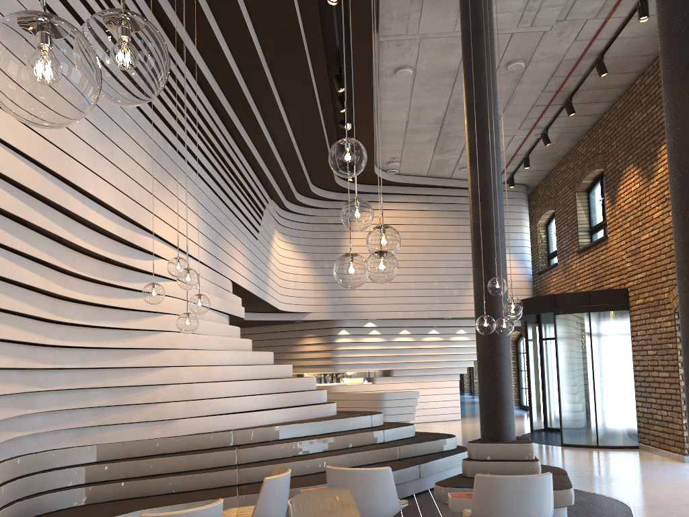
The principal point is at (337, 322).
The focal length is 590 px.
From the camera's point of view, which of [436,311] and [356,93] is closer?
[356,93]

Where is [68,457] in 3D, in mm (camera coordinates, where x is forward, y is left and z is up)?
(5378, 2441, -1221)

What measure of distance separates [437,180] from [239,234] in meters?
6.94

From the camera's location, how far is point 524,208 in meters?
15.4

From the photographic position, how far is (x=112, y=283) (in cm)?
517

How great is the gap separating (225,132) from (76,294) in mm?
4893

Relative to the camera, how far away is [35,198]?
3.78 metres

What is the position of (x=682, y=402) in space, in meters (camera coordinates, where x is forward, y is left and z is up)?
(8.73, -5.08, -1.18)

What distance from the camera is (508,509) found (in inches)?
164

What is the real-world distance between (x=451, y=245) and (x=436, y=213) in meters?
0.88

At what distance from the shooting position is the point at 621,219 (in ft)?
34.6

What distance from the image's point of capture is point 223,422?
6511mm

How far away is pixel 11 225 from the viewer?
11.8ft

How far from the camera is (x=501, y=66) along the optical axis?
30.3 feet

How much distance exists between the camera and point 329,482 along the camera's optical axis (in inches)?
191

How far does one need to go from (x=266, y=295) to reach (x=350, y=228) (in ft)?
28.6

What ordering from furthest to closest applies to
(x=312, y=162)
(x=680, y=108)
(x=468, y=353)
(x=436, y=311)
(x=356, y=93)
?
(x=468, y=353)
(x=436, y=311)
(x=312, y=162)
(x=356, y=93)
(x=680, y=108)

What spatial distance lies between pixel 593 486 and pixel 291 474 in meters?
3.75

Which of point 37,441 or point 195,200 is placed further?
point 195,200

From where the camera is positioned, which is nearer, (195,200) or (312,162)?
(195,200)

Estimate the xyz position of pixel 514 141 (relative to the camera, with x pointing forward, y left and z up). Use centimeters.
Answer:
(1240, -370, 378)

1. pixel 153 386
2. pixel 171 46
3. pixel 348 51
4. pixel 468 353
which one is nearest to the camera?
pixel 153 386

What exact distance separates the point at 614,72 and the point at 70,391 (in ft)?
30.5
